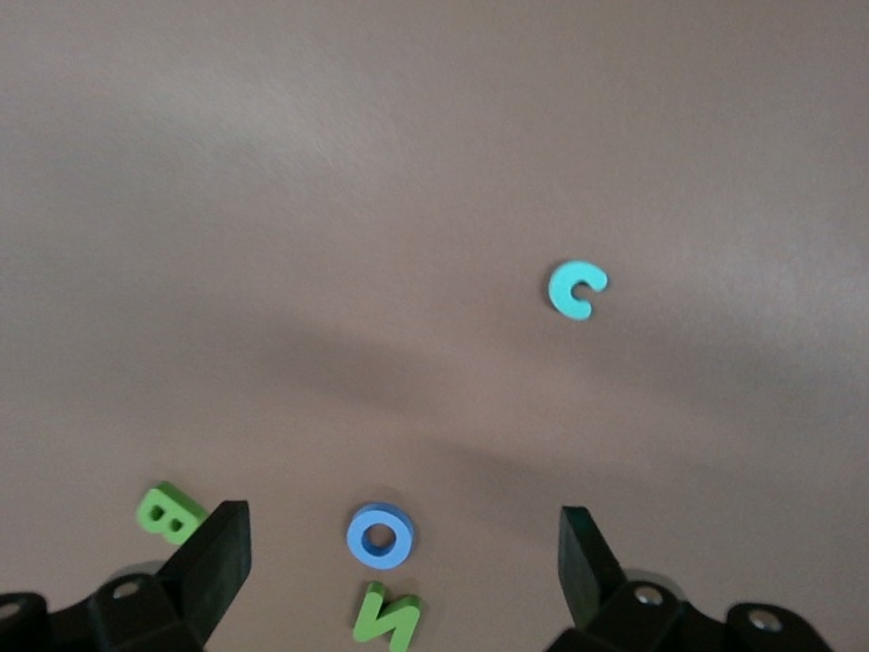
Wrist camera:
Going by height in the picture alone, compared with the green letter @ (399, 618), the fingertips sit higher.
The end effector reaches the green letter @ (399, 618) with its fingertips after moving 1.0 cm left, 9.5 cm down and 9.8 cm forward.
